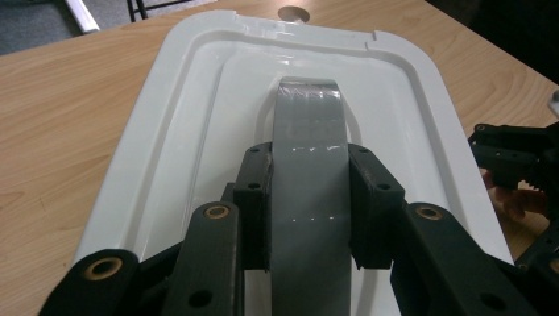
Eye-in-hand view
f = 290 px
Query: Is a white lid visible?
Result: Yes.
